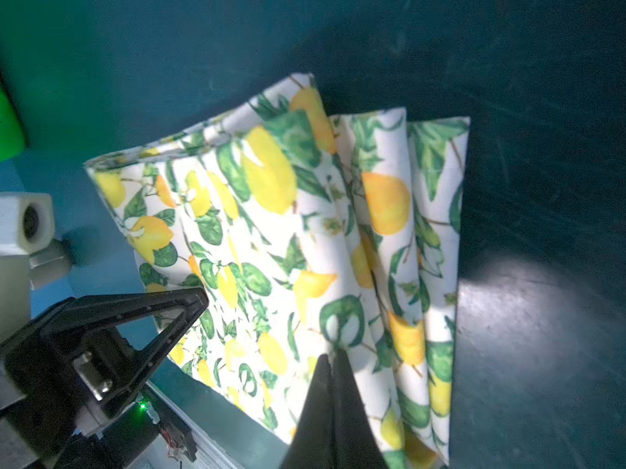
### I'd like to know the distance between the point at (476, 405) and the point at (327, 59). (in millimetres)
148 mm

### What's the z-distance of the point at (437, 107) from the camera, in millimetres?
82 mm

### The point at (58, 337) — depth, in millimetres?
153 mm

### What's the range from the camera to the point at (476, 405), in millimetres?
115 mm

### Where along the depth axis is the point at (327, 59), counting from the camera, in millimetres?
96 mm

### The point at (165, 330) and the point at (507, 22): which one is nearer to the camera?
the point at (507, 22)

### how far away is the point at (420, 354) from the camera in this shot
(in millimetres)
102 mm

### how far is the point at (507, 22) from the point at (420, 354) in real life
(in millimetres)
104 mm

